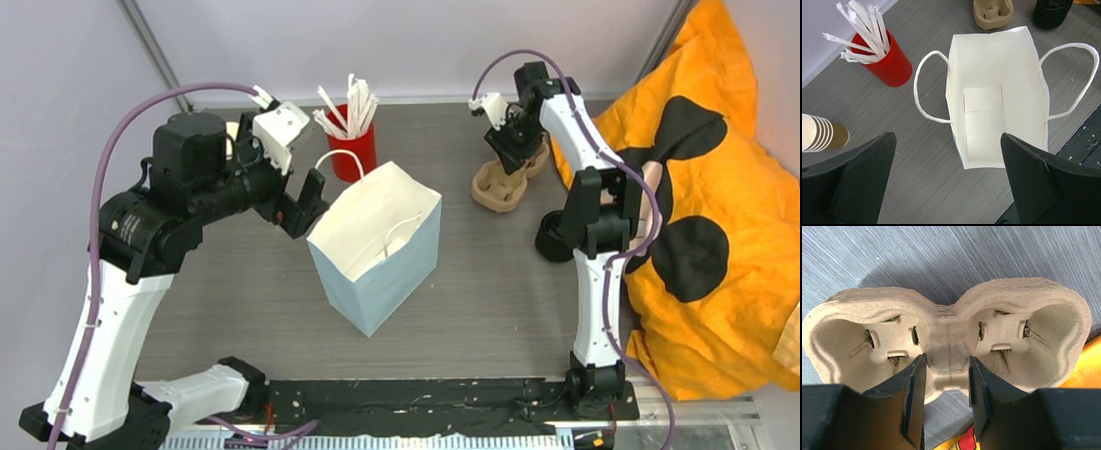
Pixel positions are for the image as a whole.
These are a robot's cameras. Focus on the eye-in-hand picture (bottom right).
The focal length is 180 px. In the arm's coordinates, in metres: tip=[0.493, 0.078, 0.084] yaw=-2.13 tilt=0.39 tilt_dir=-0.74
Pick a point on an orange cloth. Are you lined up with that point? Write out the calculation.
Orange cloth: at (1088, 370)
Where the gripper would land: (948, 359)
Offset right in the picture ~ 0.176 m
Offset up in the picture ~ -0.055 m
Picture right, in the arm's axes = (cos(yaw), sin(yaw)) = (cos(-2.13), sin(-2.13)) = (-0.531, -0.848)
Picture up, in the arm's axes = (-sin(yaw), cos(yaw)) = (0.848, -0.531)
Move = offset right * picture right + offset up * picture up = 0.176 * (-0.531, -0.848) + (-0.055) * (0.848, -0.531) = (-0.140, -0.120) m
Goal = tip + move = (0.493, 0.078) + (-0.140, -0.120) = (0.353, -0.042) m
Distance to move = sqrt((-0.140)**2 + (-0.120)**2) = 0.184 m
Lined up (within 0.02 m)? 0.184 >= 0.02, so no
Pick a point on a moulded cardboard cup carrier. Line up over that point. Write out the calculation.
Moulded cardboard cup carrier: at (1021, 296)
Where the gripper would land: (948, 359)
Offset right in the picture ~ 0.049 m
Offset up in the picture ~ 0.053 m
Picture right, in the arm's axes = (cos(yaw), sin(yaw)) = (cos(-2.13), sin(-2.13)) = (-0.531, -0.848)
Picture up, in the arm's axes = (-sin(yaw), cos(yaw)) = (0.848, -0.531)
Move = offset right * picture right + offset up * picture up = 0.049 * (-0.531, -0.848) + 0.053 * (0.848, -0.531) = (0.019, -0.070) m
Goal = tip + move = (0.493, 0.078) + (0.019, -0.070) = (0.512, 0.008) m
Distance to move = sqrt(0.019**2 + (-0.070)**2) = 0.073 m
Lined up before moving (within 0.02 m)? 0.073 >= 0.02, so no
